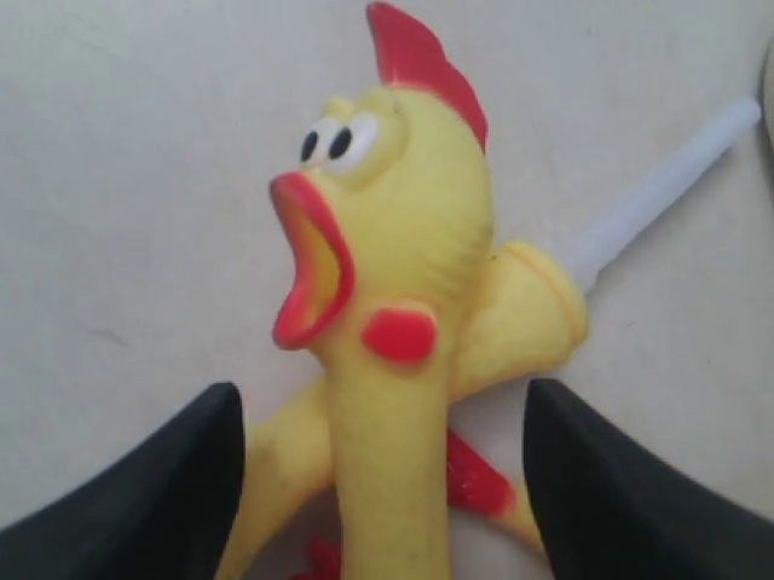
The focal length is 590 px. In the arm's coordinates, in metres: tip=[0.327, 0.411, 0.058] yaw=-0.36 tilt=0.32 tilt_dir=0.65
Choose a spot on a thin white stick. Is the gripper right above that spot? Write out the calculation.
Thin white stick: pixel (598, 247)
Where the gripper would land: (382, 413)
Gap right in the image ≈ 0.086 m
Gap up in the image ≈ 0.033 m
Image right, in the arm's axes = (cos(yaw), sin(yaw)) = (cos(-0.36), sin(-0.36)) = (0.936, -0.352)
Image up, in the arm's axes = (-sin(yaw), cos(yaw)) = (0.352, 0.936)
Move = gap right * image right + gap up * image up = 0.086 * (0.936, -0.352) + 0.033 * (0.352, 0.936) = (0.092, 0.001) m
Target = tip + move = (0.327, 0.411) + (0.092, 0.001) = (0.419, 0.412) m
Length of the move = sqrt(0.092^2 + 0.001^2) = 0.092 m
Lined up (within 0.02 m)? 0.092 >= 0.02, so no
